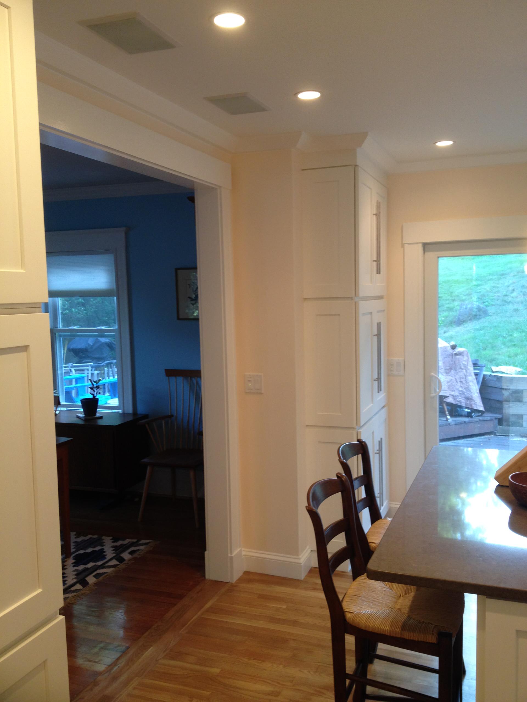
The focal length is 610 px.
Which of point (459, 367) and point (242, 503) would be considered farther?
point (459, 367)

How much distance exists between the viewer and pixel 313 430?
12.0 ft

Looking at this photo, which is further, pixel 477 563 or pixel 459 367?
pixel 459 367

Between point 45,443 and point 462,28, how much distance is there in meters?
1.83

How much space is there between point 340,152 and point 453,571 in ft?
8.29

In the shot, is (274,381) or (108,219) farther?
(108,219)

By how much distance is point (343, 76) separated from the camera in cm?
242

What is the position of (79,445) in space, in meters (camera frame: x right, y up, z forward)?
(-1.51, -0.78, 4.97)

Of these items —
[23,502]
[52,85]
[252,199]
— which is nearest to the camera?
[23,502]

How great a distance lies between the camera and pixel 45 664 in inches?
55.6

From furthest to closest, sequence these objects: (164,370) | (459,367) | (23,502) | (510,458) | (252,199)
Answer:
(164,370)
(459,367)
(252,199)
(510,458)
(23,502)

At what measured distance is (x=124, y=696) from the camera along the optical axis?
252 cm

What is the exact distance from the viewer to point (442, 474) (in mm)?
2467

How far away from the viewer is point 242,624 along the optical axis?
10.0 ft

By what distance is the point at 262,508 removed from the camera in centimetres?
361

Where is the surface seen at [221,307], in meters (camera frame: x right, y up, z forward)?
(-0.24, 0.25, 3.41)

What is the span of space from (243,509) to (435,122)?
2.42m

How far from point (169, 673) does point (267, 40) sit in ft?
8.46

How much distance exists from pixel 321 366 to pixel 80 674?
1996 mm

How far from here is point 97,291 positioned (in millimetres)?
5359

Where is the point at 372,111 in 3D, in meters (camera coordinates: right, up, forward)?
(0.52, 1.15, 2.92)

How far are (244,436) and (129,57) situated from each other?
215 cm

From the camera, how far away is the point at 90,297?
5410 mm
